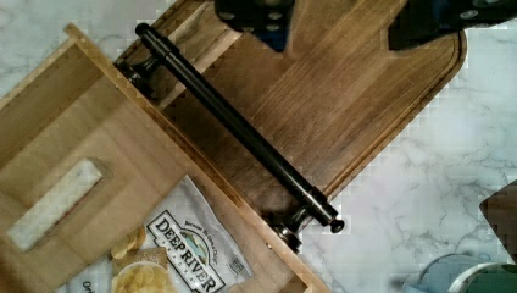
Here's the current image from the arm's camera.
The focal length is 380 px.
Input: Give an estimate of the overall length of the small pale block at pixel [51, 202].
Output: Maybe 118mm.
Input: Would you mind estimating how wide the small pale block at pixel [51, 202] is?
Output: I'd put it at 31mm.
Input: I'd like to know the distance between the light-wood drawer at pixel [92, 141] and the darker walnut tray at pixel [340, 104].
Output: That's roughly 300mm.
